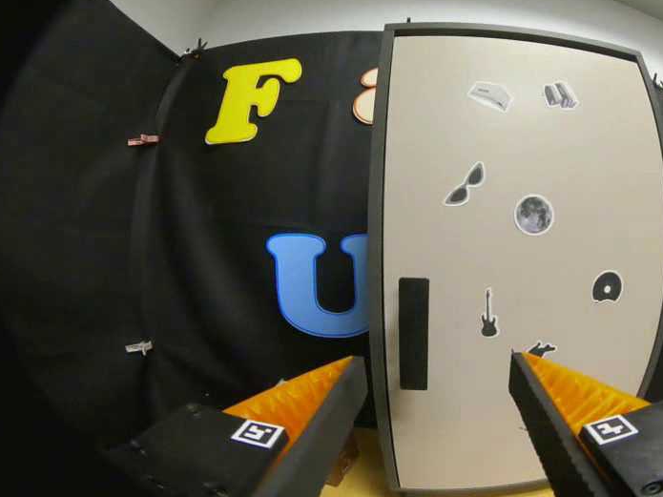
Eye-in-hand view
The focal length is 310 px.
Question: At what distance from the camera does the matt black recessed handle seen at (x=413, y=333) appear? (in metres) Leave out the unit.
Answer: 0.307

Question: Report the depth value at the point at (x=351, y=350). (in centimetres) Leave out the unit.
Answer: 80.0

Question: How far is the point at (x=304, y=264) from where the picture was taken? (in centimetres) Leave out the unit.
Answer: 81.7

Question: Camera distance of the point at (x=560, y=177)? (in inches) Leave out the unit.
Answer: 9.7

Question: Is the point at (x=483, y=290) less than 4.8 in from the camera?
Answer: No.

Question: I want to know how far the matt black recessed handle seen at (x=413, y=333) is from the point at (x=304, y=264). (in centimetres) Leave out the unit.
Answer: 53.5

